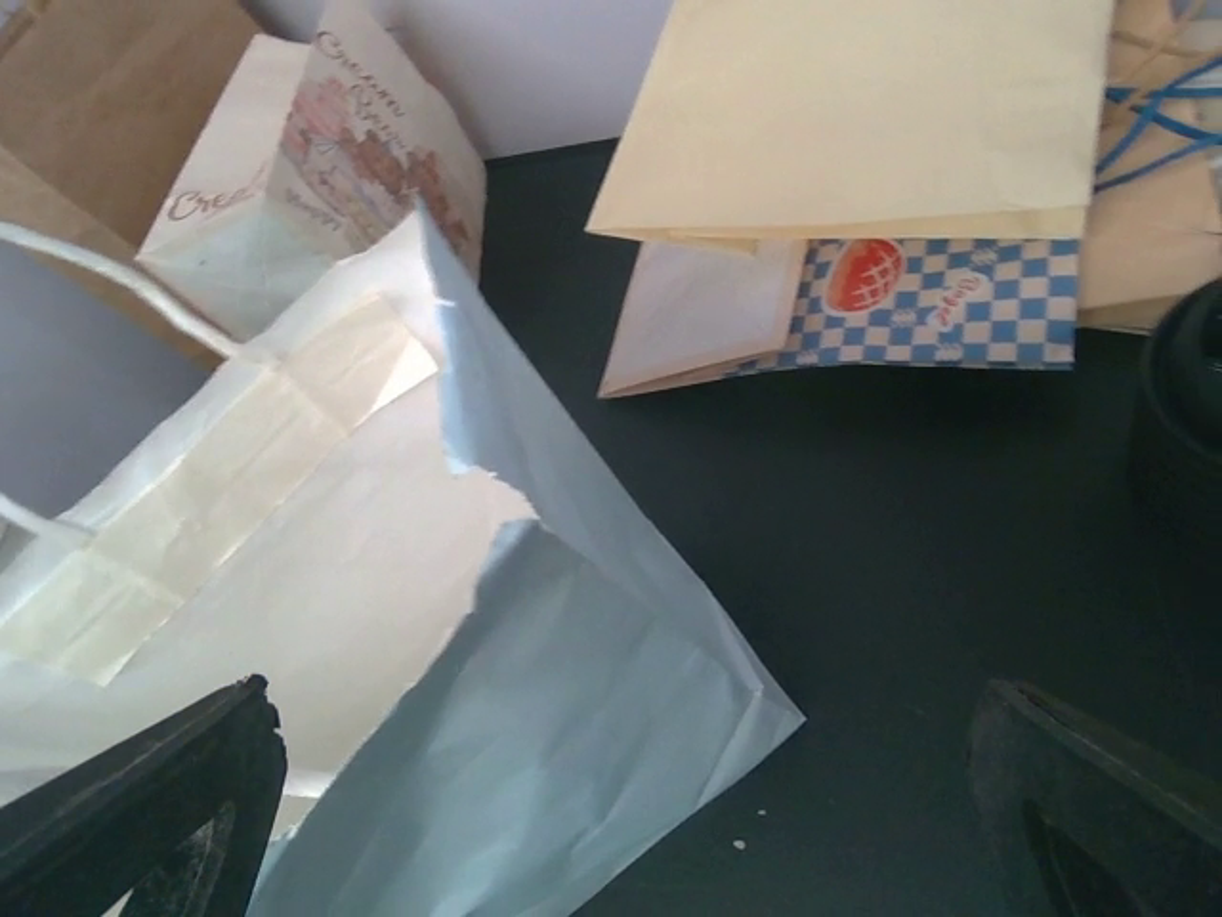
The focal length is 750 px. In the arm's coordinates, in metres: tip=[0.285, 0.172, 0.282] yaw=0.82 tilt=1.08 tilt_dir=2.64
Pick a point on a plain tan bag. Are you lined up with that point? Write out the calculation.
Plain tan bag: at (795, 119)
Spot straight below the gripper: (913, 870)
Offset right in the image ≈ 0.024 m, after correcting for the viewing angle (in raw pixels, the point is left of the landing spot)
Offset up in the image ≈ 0.376 m
Image right, in the arm's axes = (cos(yaw), sin(yaw)) = (cos(0.82), sin(0.82)) = (0.682, 0.731)
Image up, in the arm's axes = (-sin(yaw), cos(yaw)) = (-0.731, 0.682)
Move = offset right × image right + offset up × image up = 0.024 × (0.682, 0.731) + 0.376 × (-0.731, 0.682) = (-0.258, 0.274) m
Target = tip + move = (0.285, 0.172) + (-0.258, 0.274) = (0.027, 0.446) m
Distance to move = √((-0.258)² + 0.274²) = 0.376 m
Lined up (within 0.02 m)? 0.376 ≥ 0.02, so no
